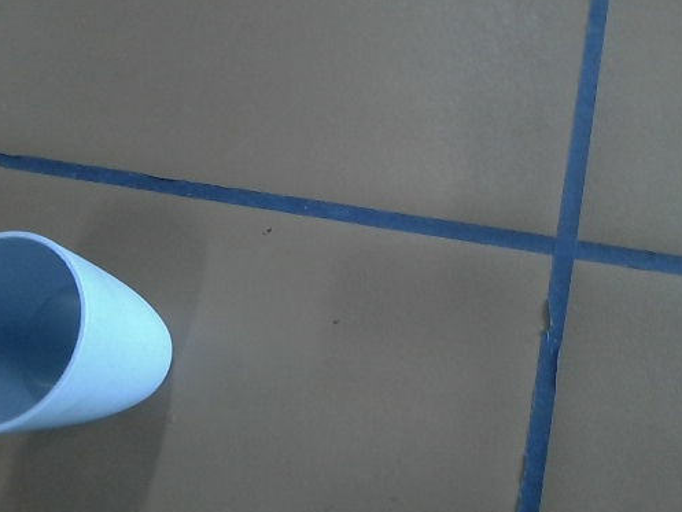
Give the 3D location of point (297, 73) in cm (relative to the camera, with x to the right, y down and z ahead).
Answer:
(-2.5, -10.5, 36.4)

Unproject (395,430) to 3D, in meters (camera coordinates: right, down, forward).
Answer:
(0.027, 0.087, 0.319)

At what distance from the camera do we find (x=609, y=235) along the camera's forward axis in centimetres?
32.1

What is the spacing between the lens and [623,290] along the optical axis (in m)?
0.315

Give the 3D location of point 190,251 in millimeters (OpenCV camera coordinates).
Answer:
(-83, -2, 353)

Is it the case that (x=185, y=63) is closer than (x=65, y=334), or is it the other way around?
(x=65, y=334)

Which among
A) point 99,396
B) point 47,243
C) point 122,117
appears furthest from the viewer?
point 122,117

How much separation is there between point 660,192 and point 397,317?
0.150 meters

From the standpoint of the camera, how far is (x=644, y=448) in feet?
0.987

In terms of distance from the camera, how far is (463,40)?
1.157 ft

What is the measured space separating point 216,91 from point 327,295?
0.138 meters

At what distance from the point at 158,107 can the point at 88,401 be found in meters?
0.178

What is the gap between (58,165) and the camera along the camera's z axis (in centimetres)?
37.5

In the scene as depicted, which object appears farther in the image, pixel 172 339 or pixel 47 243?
pixel 172 339

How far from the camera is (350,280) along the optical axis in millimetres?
337

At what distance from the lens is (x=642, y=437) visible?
0.990 feet

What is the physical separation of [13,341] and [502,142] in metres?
0.270

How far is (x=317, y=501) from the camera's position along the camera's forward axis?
0.319 metres

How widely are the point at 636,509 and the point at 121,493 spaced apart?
25.4 centimetres

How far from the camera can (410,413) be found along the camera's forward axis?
0.320 m

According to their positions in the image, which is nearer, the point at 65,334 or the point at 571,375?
the point at 571,375

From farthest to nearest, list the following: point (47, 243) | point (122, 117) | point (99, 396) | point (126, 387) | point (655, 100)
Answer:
1. point (122, 117)
2. point (655, 100)
3. point (126, 387)
4. point (99, 396)
5. point (47, 243)

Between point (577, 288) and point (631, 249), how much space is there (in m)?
0.035
